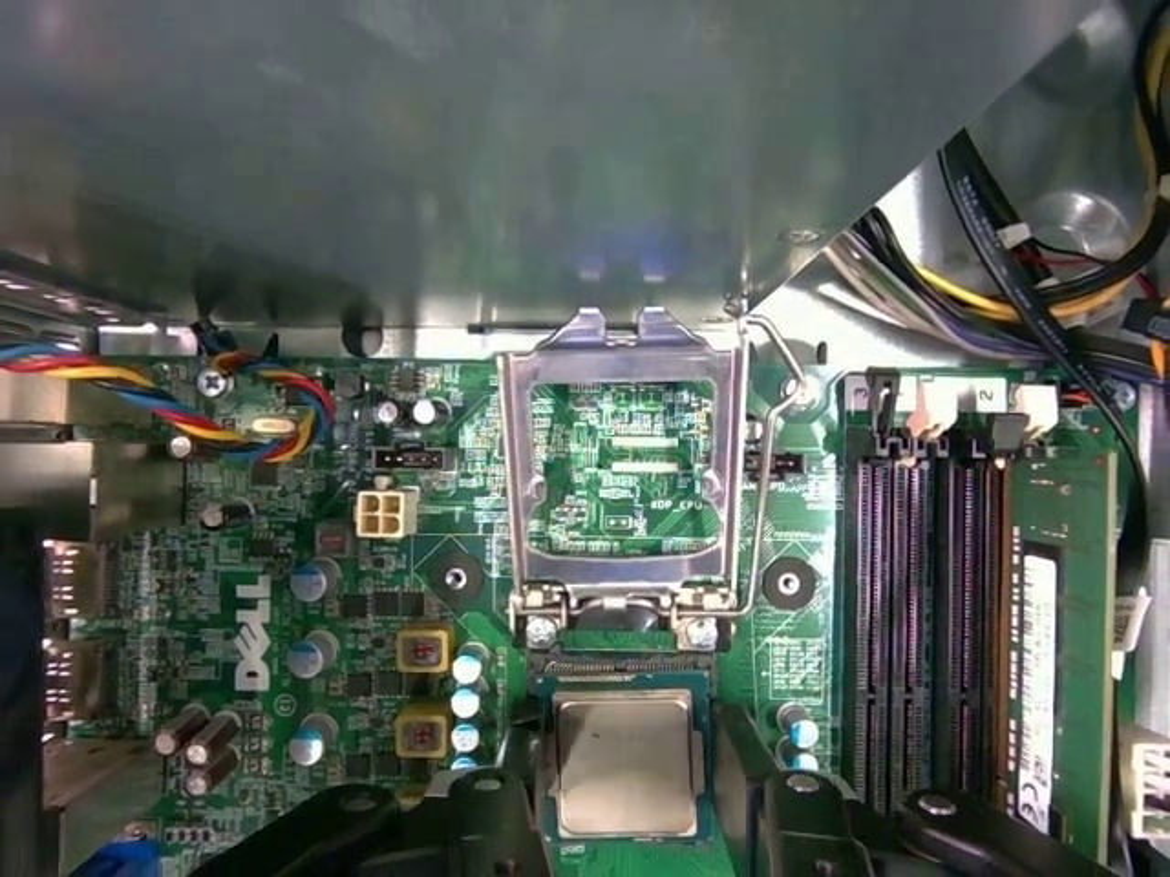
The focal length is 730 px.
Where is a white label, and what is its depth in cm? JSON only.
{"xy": [253, 640], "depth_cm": 16.4}
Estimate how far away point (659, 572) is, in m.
0.160
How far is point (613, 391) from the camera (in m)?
0.165
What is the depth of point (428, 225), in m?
0.095
